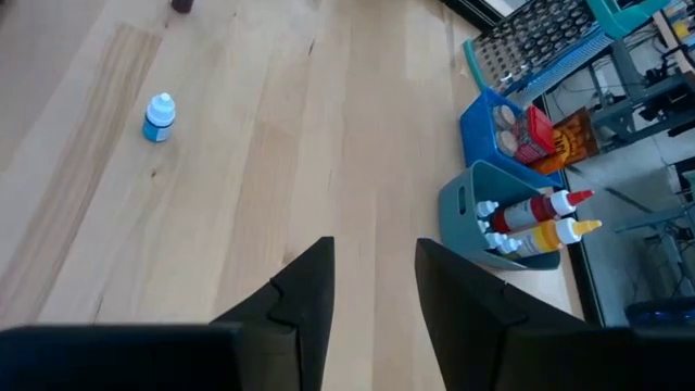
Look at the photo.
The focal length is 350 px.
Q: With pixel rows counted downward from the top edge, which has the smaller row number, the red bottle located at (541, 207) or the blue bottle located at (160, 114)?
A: the blue bottle
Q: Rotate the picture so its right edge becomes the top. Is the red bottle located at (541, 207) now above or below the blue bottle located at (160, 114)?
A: above
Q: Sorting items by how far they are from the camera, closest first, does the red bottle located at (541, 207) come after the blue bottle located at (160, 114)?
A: yes
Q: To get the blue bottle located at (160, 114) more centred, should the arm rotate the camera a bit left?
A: yes
